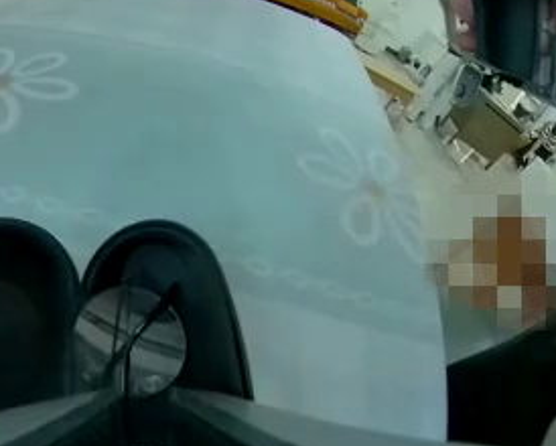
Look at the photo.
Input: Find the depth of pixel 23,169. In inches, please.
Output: Depth: 6.0 inches.
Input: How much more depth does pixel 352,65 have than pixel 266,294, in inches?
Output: By about 13.6 inches.
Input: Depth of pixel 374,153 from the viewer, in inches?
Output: Around 14.0 inches.
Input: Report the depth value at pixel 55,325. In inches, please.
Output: I'd say 4.3 inches.
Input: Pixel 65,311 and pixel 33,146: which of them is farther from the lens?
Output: Pixel 33,146, it's more distant.
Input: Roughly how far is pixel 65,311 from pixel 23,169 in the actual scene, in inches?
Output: Approximately 4.5 inches.
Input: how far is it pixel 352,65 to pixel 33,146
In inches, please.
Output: Just about 20.4 inches.
